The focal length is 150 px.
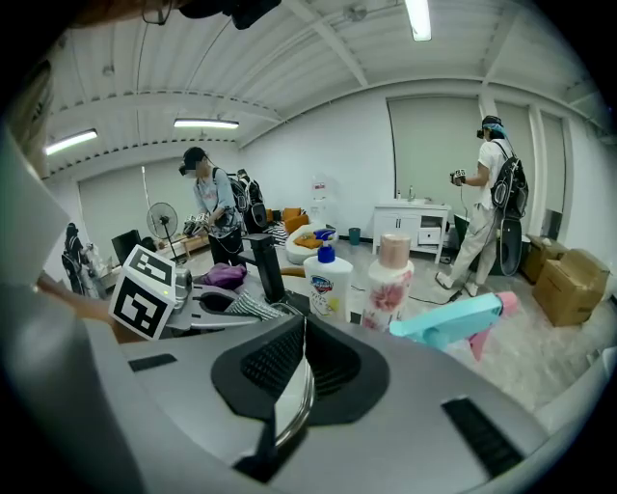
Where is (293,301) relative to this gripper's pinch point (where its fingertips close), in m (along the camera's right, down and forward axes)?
(-0.028, 0.087, 0.254)

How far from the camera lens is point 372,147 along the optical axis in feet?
6.242

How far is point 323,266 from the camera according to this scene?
23.5cm

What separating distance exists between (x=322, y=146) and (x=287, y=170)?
916 mm

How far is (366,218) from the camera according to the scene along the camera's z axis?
2.352 m

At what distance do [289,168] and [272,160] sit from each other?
1.875 feet

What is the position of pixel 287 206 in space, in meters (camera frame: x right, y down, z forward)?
(-0.447, -0.916, 3.248)

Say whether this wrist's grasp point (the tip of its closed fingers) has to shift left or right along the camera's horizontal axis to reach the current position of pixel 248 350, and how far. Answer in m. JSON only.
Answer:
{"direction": "left", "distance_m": 0.019}

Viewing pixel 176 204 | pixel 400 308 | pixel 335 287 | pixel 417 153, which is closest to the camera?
pixel 400 308

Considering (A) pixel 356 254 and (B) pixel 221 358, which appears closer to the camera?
(B) pixel 221 358

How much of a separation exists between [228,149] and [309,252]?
3864 mm

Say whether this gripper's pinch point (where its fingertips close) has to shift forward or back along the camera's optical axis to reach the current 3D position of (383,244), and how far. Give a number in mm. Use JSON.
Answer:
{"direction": "forward", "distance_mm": 26}

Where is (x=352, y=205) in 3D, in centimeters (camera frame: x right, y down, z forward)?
(78.0, -72.9, 241.6)

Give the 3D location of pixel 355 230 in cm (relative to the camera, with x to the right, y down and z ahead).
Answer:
(82.5, -29.2, 243.4)

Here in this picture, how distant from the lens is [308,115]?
7.277ft

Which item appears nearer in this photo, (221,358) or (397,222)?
(221,358)

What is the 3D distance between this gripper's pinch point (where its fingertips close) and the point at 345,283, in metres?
0.141

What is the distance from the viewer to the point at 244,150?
11.259 ft

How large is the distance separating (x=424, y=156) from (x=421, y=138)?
0.281 meters

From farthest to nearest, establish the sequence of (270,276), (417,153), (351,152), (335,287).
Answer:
(351,152) > (417,153) > (270,276) > (335,287)

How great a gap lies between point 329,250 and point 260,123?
400.9 cm

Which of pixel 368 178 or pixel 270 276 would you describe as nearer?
pixel 270 276

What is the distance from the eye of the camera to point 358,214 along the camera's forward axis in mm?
2413

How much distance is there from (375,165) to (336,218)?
1128mm

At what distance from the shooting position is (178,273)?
0.152 m

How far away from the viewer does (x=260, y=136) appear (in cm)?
297.7

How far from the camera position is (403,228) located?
169.6cm
